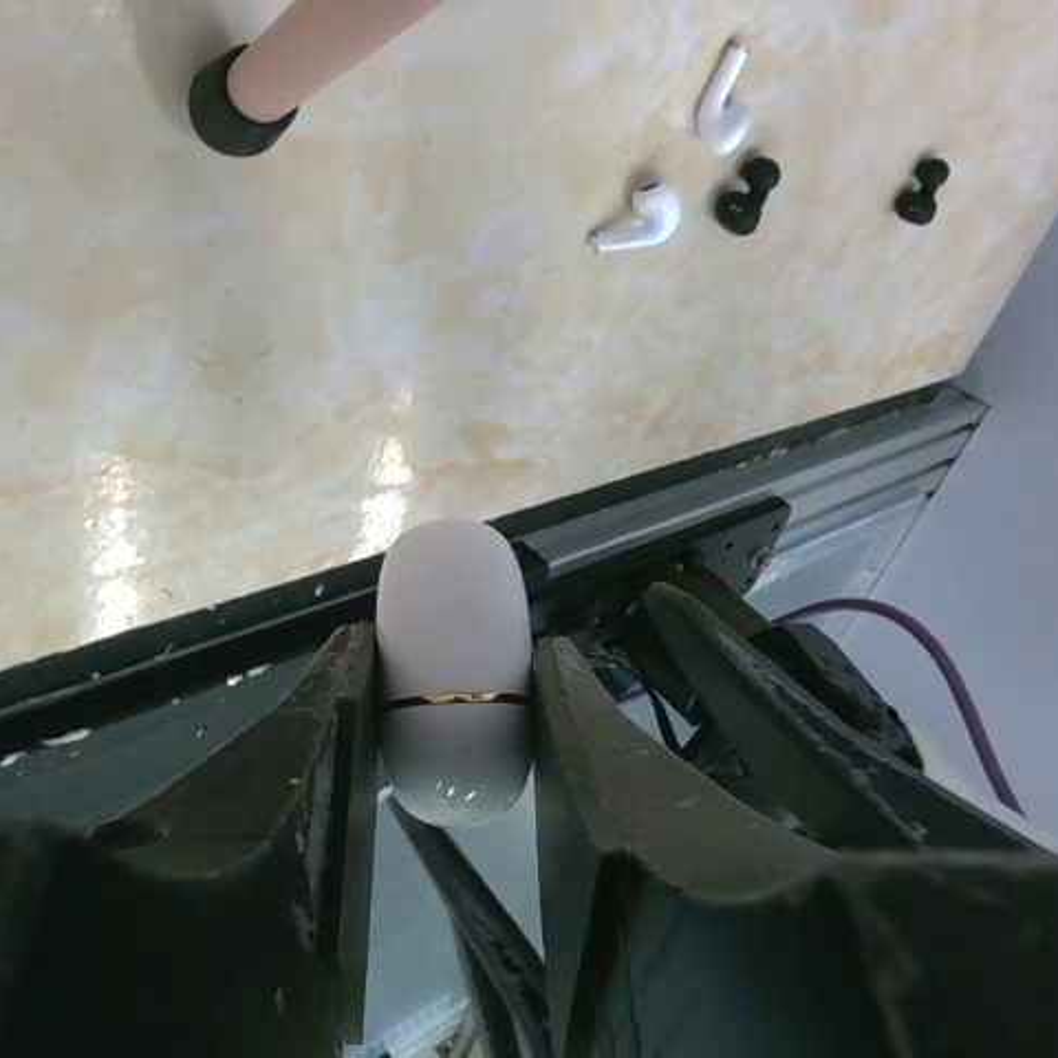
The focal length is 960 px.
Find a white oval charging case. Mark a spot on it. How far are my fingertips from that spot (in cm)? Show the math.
Where the fingertips would meet: at (451, 653), depth ≈ 14.9 cm
White oval charging case: at (455, 629), depth ≈ 13.1 cm
Forward = object depth - fingertip depth = 13.1 - 14.9 = -1.8 cm
Right of the fingertips ≈ 0.0 cm
Down from the fingertips ≈ -0.6 cm
Total distance = √(forward² + right² + down²) = √((-1.8)² + 0.0² + (-0.6)²) = 1.9 cm
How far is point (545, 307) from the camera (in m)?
0.317
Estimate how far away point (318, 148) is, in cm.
23.1
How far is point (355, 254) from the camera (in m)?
0.258
